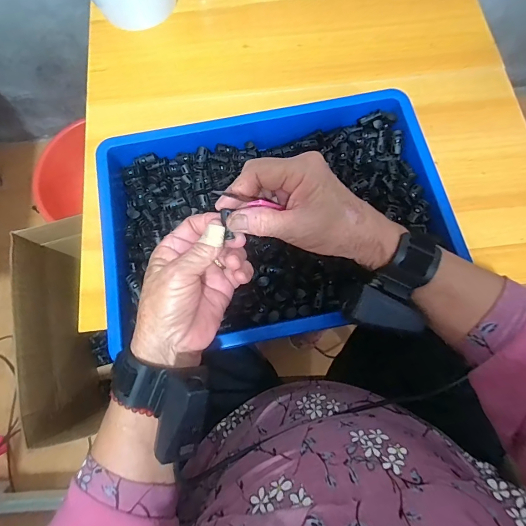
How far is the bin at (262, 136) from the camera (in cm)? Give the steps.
Endpoints: (99, 296), (463, 235)
Real size ~ 43.1 cm
Size in pixels = sqrt((463 - 99)**2 + (296 - 235)**2) = 369 px
Focal length ~ 330 px
Depth = focal length * real size / size in pixels = 330 * 43.1 / 369 = 38.5 cm
